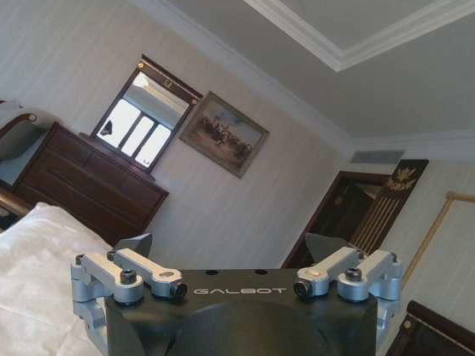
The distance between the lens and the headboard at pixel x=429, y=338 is 187 cm.
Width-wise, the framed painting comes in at 78 cm.
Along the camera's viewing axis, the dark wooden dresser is 287 cm out.
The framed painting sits 356 cm from the camera.
